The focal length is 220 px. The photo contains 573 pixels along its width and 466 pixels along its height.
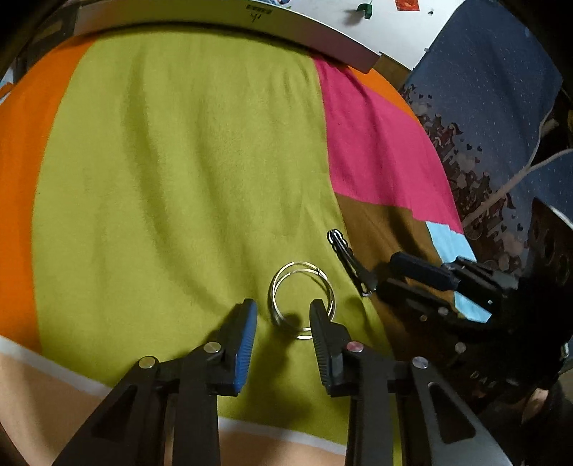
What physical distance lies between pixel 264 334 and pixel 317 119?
0.547 feet

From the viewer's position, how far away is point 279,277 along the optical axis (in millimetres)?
134

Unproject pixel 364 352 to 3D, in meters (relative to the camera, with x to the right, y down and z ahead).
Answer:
(0.032, 0.041, 0.077)

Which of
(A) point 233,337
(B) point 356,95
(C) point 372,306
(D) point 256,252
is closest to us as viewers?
(A) point 233,337

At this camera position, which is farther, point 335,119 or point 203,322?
point 335,119

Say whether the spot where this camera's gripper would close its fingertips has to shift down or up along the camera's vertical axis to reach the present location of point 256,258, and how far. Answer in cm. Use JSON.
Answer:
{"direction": "up", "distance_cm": 2.9}

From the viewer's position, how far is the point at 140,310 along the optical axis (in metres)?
0.087

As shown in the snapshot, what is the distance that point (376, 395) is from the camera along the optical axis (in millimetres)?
54

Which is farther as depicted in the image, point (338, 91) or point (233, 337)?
point (338, 91)

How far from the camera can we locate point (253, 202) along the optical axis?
5.25 inches

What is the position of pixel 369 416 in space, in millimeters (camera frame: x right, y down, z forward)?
(25, 49, 47)

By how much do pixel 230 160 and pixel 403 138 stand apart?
0.222 meters

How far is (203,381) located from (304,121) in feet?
0.587

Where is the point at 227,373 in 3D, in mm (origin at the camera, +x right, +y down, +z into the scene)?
(-20, 46, 70)

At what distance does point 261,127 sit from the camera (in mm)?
137

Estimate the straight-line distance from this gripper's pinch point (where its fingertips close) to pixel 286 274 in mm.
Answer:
20

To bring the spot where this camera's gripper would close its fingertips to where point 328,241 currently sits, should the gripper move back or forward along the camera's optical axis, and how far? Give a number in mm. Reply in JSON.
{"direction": "forward", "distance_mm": 30}

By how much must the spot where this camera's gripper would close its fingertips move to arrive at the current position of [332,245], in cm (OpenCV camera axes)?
(3.7, -3.8, 3.0)

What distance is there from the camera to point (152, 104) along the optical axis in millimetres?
97

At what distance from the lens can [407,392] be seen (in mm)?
61

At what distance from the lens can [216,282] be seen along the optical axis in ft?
0.373

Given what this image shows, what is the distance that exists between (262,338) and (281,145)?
0.128m

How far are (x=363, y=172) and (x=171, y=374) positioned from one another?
0.203 m

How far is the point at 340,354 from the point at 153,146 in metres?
0.141

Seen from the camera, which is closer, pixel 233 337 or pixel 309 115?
pixel 233 337

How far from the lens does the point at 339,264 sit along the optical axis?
0.518 ft

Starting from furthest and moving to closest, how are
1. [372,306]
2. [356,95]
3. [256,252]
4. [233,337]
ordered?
[356,95] > [372,306] > [256,252] > [233,337]
